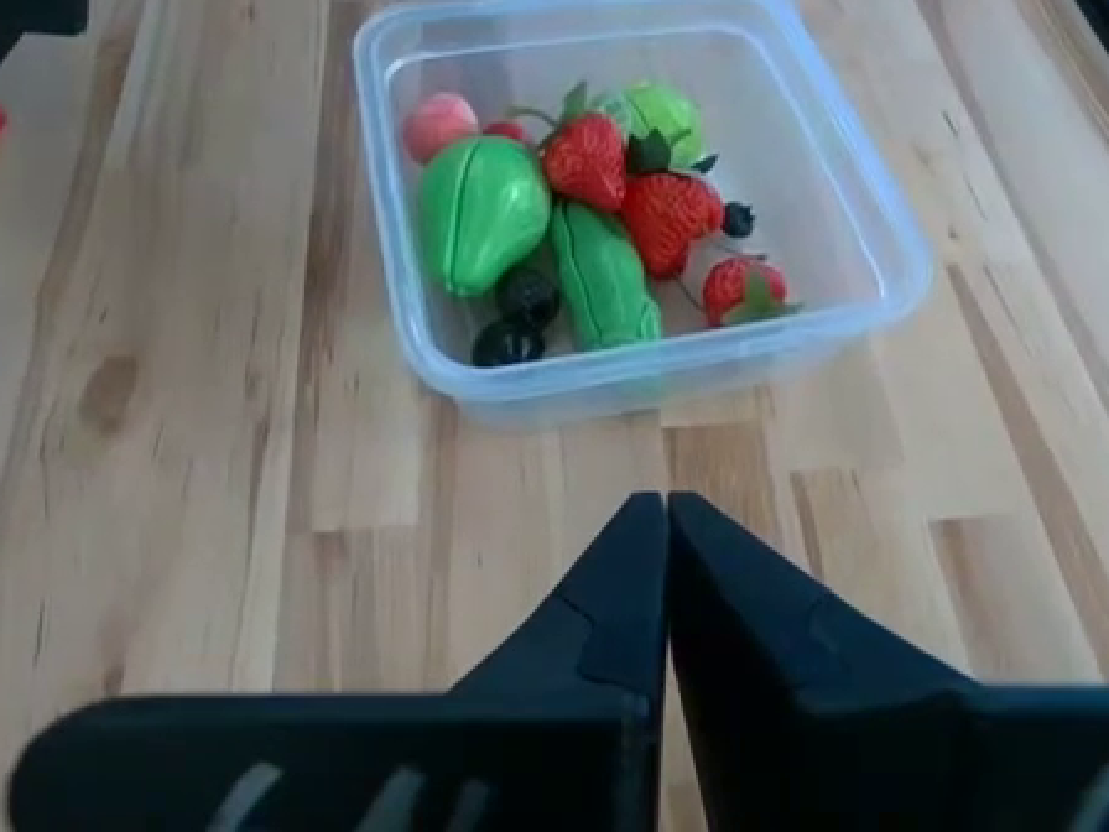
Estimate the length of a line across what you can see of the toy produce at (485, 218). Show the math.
Real size ≈ 5.8 cm
Edge pixels: (485, 137), (485, 293)
Size in the image = 293 - 137 = 156 px
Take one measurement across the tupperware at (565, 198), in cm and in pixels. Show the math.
Real size ≈ 17.3 cm
Edge pixels: (379, 229), (876, 149)
Size in the image = sqrt((876 - 379)^2 + (229 - 149)^2) = 503 px
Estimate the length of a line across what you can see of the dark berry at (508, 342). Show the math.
Real size ≈ 2.5 cm
Edge pixels: (476, 342), (543, 342)
Size in the image = 543 - 476 = 67 px
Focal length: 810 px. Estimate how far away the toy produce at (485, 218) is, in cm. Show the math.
Distance from the camera = focal length * real size / size in the image = 810 * 5.8 / 156 = 30.1 cm
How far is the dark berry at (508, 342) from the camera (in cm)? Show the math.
Distance from the camera = focal length * real size / size in the image = 810 * 2.5 / 67 = 30.2 cm
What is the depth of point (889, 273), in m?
0.264
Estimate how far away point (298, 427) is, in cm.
28.7
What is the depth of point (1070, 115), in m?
0.407
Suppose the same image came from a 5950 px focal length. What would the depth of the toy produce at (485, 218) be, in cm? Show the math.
Distance from the camera = focal length * real size / size in the image = 5950 * 5.8 / 156 = 221.2 cm
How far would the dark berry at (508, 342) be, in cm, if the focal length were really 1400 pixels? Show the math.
Distance from the camera = focal length * real size / size in the image = 1400 * 2.5 / 67 = 52.2 cm
